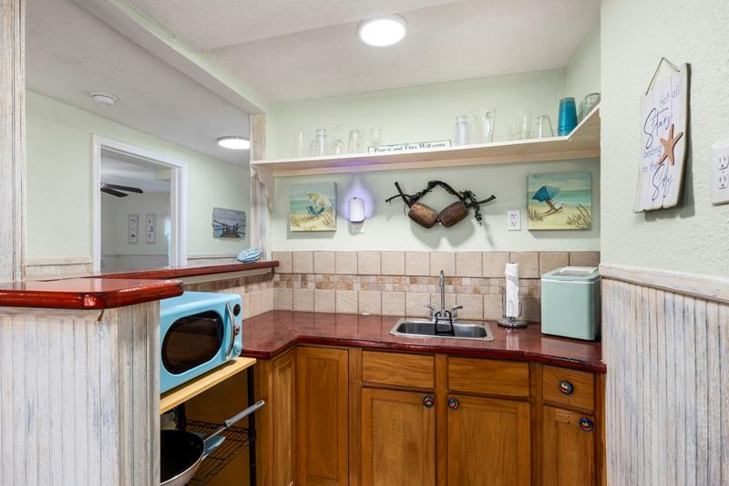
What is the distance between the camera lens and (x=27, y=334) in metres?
0.79

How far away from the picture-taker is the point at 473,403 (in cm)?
166

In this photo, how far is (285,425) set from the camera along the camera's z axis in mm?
1731

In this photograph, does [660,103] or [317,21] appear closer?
[660,103]

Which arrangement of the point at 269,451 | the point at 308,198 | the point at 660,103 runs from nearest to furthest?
the point at 660,103, the point at 269,451, the point at 308,198

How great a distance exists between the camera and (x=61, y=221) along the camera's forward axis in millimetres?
2676

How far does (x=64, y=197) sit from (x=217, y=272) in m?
1.75

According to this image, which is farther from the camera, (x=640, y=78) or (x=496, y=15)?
(x=496, y=15)

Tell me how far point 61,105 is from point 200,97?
1084 millimetres

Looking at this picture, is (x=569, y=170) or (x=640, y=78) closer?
(x=640, y=78)

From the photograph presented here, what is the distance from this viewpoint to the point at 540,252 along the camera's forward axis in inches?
86.8

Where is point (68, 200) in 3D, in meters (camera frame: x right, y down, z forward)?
(-2.32, -0.34, 2.73)

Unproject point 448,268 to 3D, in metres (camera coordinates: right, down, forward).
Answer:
(0.52, 0.16, 2.33)

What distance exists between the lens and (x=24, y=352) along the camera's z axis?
31.3 inches

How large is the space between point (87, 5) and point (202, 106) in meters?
1.43

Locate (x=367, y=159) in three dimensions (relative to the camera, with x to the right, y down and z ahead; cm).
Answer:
(1, -53, 229)

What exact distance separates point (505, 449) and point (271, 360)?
110 centimetres

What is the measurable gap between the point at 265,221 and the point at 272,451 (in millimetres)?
1518

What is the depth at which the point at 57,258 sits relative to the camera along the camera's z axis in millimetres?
2619

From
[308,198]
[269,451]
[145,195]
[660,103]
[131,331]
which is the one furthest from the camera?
[145,195]

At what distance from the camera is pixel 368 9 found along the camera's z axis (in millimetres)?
1582

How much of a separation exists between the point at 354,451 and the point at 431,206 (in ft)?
4.86

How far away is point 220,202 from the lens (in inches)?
186
